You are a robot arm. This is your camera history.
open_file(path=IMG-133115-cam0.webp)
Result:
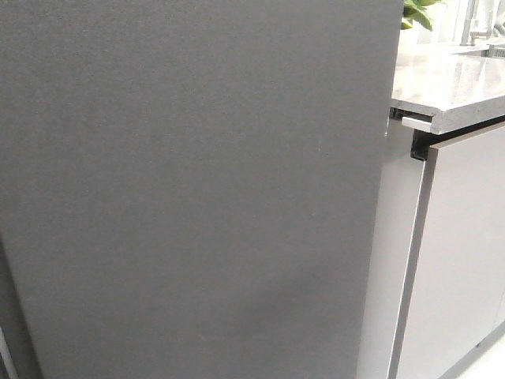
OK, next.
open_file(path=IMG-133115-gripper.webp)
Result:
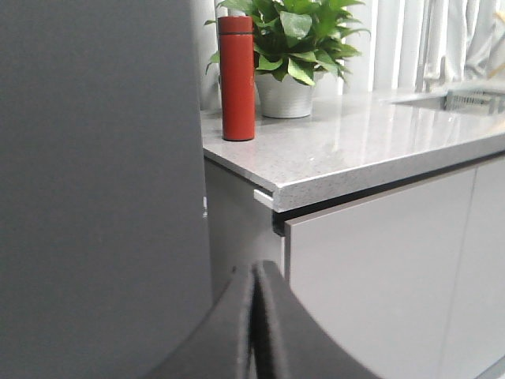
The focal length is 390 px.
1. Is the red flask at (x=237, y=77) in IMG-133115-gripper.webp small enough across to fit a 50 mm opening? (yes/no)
no
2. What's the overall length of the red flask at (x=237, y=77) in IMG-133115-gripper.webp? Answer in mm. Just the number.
255
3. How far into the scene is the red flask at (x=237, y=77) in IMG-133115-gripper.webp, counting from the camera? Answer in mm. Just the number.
815
